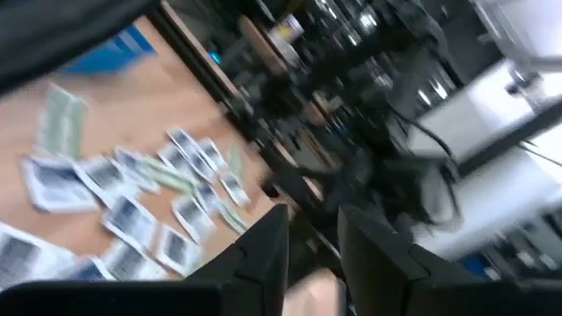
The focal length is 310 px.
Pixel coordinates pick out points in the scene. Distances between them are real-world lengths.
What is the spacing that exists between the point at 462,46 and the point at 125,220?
15.063 ft

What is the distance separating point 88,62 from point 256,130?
1.203 ft

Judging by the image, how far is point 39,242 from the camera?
228mm

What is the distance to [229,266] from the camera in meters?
0.063

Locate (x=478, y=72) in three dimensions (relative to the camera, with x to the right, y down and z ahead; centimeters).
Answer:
(252.8, -108.8, 392.8)

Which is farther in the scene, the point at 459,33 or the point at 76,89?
the point at 459,33

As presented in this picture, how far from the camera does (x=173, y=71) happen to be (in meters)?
0.601

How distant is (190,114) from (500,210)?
4226 mm

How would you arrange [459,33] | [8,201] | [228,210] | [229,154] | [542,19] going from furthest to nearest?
[459,33]
[542,19]
[229,154]
[228,210]
[8,201]

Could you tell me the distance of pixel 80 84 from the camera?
0.370 metres

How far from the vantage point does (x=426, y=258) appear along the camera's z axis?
66mm

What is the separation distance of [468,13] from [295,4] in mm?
2109

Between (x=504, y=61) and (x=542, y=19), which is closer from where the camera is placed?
(x=542, y=19)

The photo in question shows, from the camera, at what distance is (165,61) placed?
597mm

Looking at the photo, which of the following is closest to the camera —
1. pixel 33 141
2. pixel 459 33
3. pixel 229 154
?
pixel 33 141

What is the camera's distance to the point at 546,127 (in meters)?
0.566

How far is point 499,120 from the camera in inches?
149.85

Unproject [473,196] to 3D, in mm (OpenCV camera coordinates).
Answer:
(2405, 474, 3800)

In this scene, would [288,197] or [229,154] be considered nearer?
[288,197]

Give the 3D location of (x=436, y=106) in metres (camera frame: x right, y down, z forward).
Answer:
(2.111, -0.698, 4.189)

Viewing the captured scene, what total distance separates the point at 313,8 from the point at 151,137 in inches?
147.19

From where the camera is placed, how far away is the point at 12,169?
9.69 inches

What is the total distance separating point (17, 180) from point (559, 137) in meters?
4.405
